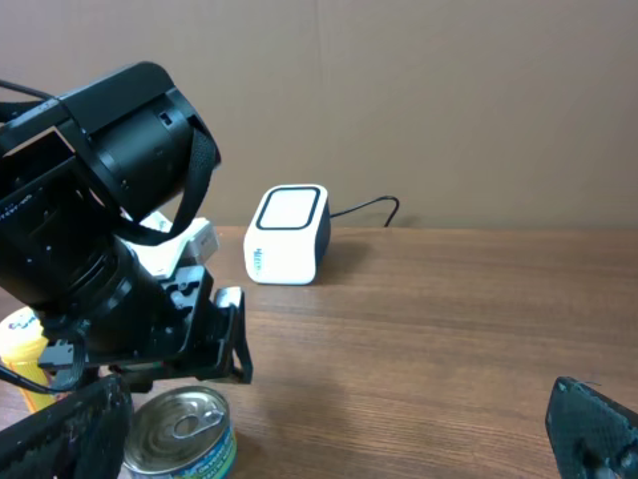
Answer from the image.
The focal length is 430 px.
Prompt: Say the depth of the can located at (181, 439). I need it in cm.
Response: ~29.3 cm

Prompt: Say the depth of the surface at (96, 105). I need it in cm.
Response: ~19.9 cm

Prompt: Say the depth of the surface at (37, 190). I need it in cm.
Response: ~19.3 cm

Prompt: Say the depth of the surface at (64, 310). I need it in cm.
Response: ~22.0 cm

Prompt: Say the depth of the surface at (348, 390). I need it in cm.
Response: ~35.6 cm

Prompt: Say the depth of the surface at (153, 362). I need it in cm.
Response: ~24.3 cm

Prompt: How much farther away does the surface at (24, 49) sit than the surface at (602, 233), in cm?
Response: ~18.0 cm

